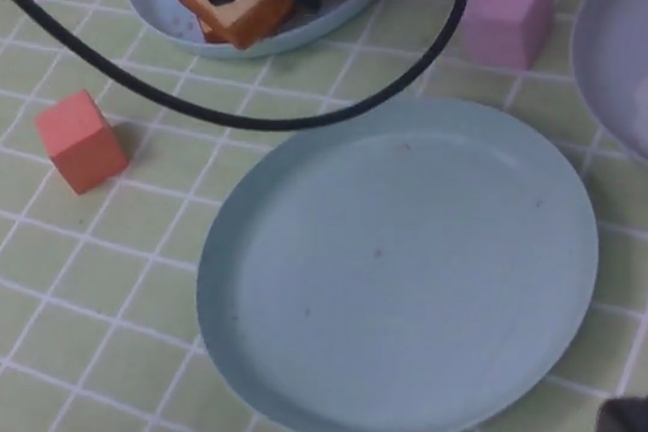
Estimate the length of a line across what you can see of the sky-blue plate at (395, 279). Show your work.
Physical span ≈ 18.5 cm
Opposite edges: (205, 343), (592, 210)
Span in the image = √((592 - 205)² + (343 - 210)²) = 409 px
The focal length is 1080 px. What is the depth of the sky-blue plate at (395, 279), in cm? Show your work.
Depth = focal length · physical span / span in the image = 1080 · 18.5 / 409 = 48.9 cm
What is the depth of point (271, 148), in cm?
58.3
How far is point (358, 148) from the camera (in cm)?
56.0
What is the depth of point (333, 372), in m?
0.491
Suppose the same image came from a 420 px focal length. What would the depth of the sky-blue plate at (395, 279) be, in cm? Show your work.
Depth = focal length · physical span / span in the image = 420 · 18.5 / 409 = 19.0 cm
